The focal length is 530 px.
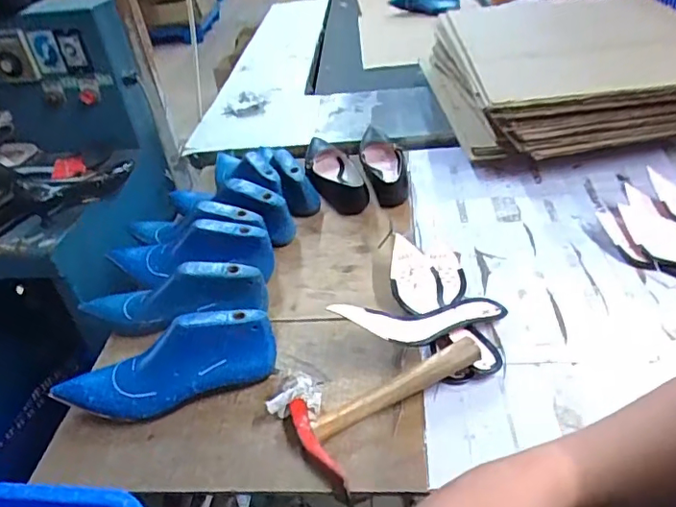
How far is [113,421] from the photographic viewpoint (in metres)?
0.625

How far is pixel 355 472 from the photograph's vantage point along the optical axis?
21.68 inches

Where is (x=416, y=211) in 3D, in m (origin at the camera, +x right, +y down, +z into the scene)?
(0.136, -0.073, 0.928)

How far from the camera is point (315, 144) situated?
1083 mm

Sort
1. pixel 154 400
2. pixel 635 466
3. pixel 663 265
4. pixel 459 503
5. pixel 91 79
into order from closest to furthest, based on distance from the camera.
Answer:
pixel 459 503 → pixel 635 466 → pixel 154 400 → pixel 663 265 → pixel 91 79

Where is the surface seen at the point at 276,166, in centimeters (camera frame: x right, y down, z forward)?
(-10.6, -14.9, 91.5)

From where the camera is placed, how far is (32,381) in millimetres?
1565

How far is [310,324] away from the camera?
29.06 inches

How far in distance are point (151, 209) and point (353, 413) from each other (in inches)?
31.89

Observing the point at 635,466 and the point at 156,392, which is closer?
the point at 635,466

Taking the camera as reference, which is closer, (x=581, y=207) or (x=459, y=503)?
(x=459, y=503)

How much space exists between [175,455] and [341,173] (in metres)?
0.604

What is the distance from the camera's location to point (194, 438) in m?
0.597

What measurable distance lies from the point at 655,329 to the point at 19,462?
5.255ft

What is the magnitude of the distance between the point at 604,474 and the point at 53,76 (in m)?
1.129

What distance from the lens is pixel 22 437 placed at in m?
1.513

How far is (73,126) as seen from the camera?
3.653 feet

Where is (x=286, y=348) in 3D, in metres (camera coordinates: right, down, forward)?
(-0.068, 0.126, 0.713)

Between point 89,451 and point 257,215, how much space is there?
39.0 cm

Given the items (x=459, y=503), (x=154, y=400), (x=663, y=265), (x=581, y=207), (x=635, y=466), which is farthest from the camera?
(x=581, y=207)

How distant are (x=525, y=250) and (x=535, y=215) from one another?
3.97 inches

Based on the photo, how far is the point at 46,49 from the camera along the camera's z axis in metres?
1.016

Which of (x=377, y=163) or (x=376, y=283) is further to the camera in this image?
(x=377, y=163)
